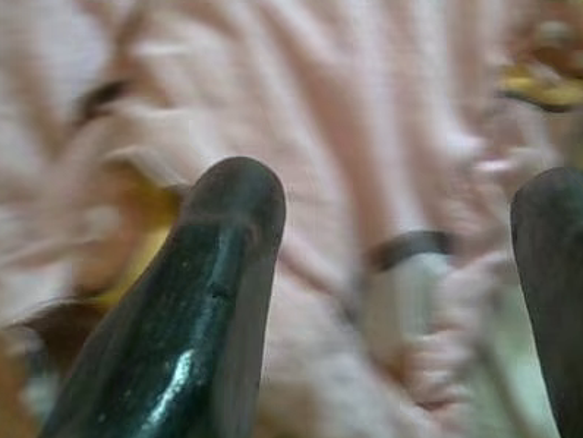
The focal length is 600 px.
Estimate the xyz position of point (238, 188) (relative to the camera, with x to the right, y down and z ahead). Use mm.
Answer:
(-8, -5, 91)

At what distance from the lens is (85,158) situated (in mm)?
257

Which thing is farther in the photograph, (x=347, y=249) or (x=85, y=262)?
(x=347, y=249)

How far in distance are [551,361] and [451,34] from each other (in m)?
0.218

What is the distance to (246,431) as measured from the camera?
78 millimetres

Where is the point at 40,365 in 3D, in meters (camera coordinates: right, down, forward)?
(-0.080, 0.046, 0.203)

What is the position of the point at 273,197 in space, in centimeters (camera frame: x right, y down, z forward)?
(-0.3, -0.4, 9.8)

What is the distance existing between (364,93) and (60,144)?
14.6 cm

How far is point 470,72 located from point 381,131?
5.9 centimetres

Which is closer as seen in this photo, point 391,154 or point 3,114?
point 391,154

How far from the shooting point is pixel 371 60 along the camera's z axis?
254mm

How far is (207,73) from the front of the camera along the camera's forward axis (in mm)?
233

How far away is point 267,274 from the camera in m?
0.091

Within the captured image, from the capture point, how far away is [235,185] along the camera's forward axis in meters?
0.092

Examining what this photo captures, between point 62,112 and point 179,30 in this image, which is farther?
point 62,112

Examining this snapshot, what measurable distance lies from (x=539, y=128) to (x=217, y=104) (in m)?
0.150

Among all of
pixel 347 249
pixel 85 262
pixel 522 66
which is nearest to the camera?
pixel 85 262

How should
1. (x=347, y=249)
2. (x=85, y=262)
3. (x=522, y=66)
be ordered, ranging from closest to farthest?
(x=85, y=262) → (x=347, y=249) → (x=522, y=66)

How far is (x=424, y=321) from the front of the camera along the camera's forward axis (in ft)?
0.807

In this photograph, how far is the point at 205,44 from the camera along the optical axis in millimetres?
238

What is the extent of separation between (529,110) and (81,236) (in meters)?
0.200

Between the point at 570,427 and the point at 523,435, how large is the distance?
0.216 metres

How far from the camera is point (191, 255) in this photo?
0.071 meters
